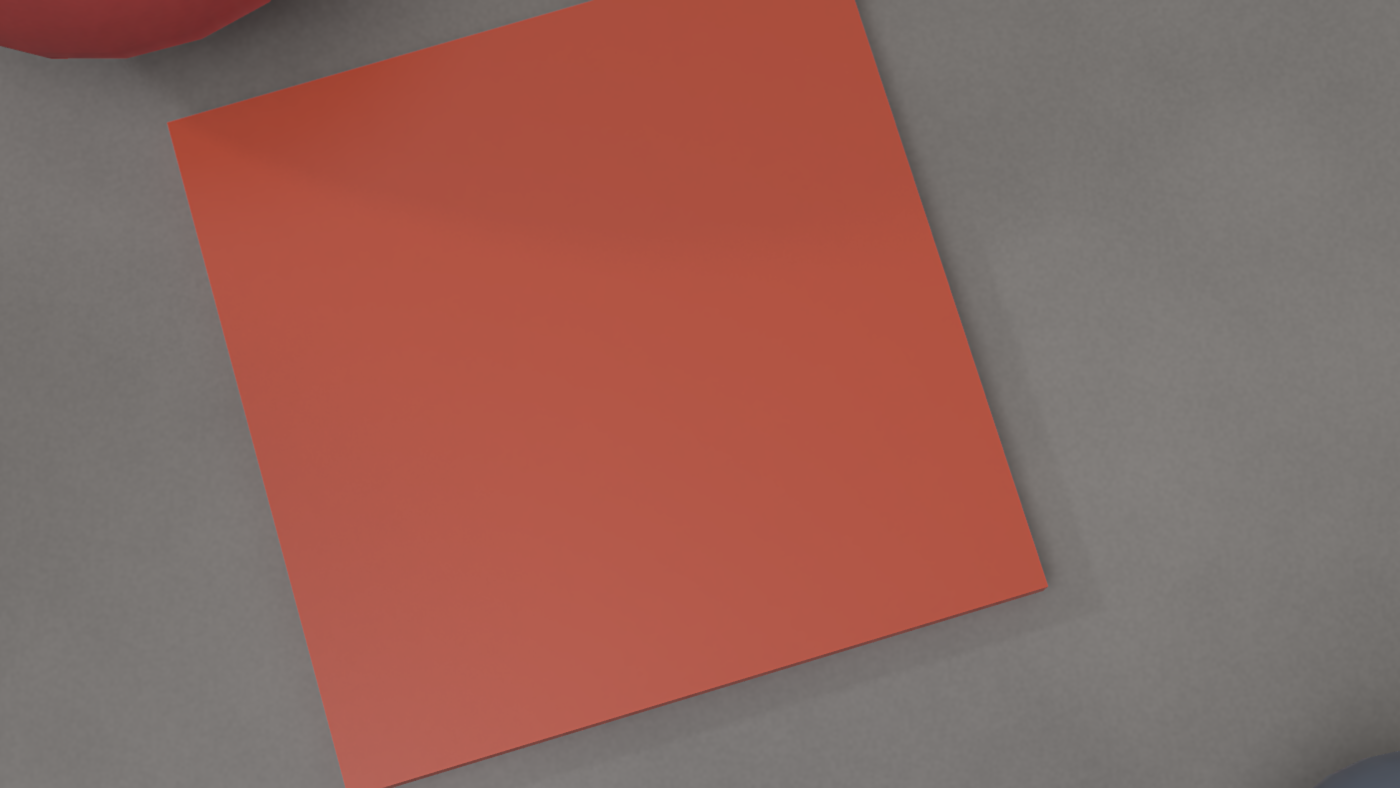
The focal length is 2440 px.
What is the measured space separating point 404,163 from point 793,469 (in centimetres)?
6.2

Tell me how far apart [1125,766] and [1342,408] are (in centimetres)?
5.2

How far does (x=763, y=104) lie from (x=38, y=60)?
93mm

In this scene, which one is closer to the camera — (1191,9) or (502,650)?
(502,650)

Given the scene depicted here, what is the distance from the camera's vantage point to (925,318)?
0.30m

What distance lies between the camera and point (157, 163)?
309mm

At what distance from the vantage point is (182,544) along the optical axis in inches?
11.78

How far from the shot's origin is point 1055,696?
295mm

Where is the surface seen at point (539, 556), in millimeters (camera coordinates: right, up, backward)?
(-19, -20, -294)

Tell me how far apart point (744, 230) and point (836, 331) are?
17mm

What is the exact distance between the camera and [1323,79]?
0.31m

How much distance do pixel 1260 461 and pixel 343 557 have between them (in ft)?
0.37

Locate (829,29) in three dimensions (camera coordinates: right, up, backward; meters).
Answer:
(0.016, 0.046, -0.307)

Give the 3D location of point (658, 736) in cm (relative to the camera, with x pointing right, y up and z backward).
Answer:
(-0.5, -4.1, -29.4)

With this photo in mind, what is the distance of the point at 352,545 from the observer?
0.966ft

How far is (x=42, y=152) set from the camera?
309mm

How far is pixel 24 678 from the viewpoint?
296mm

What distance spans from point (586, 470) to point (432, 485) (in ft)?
0.06

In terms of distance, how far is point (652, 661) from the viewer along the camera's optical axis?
0.29 meters
